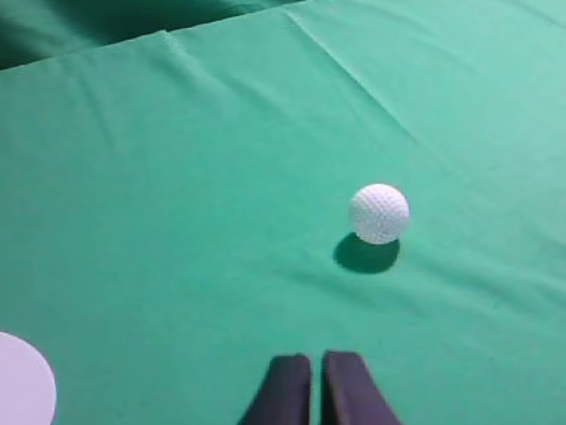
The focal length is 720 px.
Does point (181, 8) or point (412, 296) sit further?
point (181, 8)

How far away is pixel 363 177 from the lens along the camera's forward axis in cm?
54.4

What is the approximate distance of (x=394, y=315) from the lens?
0.435 metres

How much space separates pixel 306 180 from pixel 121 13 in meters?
0.333

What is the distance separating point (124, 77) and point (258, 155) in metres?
0.191

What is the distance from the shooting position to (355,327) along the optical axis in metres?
0.430

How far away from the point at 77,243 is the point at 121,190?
6.2 cm

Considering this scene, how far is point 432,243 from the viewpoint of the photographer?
1.578 feet

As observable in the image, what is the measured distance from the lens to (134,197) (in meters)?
0.543

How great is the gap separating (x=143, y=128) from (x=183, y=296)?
20.7 cm

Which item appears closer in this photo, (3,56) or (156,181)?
(156,181)

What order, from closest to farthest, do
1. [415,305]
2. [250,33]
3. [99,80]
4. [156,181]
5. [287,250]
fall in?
1. [415,305]
2. [287,250]
3. [156,181]
4. [99,80]
5. [250,33]

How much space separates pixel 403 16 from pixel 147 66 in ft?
0.883

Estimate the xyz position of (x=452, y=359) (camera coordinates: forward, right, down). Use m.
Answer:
(0.406, 0.096, 0.083)

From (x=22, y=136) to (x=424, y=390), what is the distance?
40.5 cm

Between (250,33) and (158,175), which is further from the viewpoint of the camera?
(250,33)

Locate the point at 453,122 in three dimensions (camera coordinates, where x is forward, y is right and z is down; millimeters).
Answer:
(594, 141, -74)

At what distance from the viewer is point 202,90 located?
2.167 ft

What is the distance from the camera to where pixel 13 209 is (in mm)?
540

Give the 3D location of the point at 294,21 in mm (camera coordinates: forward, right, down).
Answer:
(764, 13, -201)

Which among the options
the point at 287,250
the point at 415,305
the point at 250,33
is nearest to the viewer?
the point at 415,305

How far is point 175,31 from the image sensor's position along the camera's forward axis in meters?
0.759

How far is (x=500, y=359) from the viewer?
0.403 m
